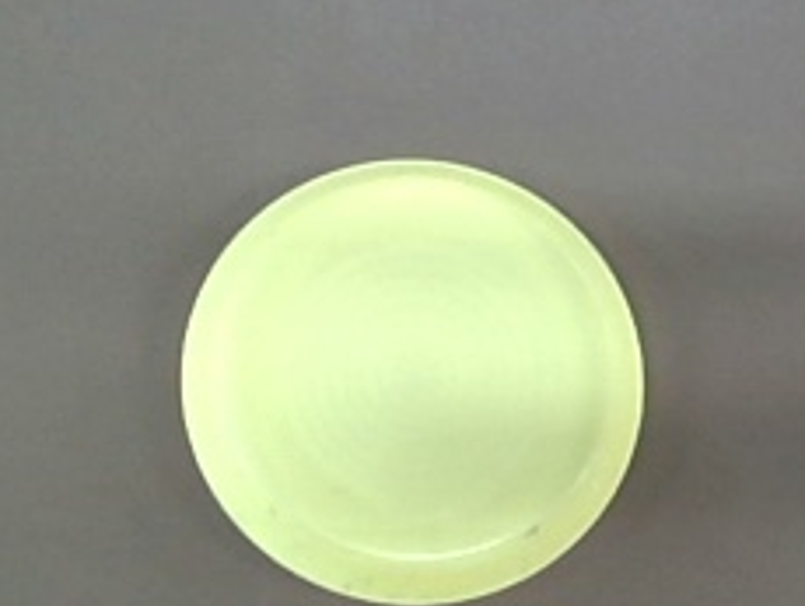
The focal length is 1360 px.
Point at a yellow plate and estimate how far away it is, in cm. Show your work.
Position in the image: (414, 359)
Opposite edges: (183, 383), (642, 383)
Span in the image = 642 - 183 = 459 px
Physical span: about 18.6 cm
Depth = focal length * physical span / span in the image = 1360 * 18.6 / 459 = 55.1 cm
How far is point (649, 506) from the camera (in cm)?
57.3
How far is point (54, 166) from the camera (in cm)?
54.6
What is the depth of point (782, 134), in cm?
54.9
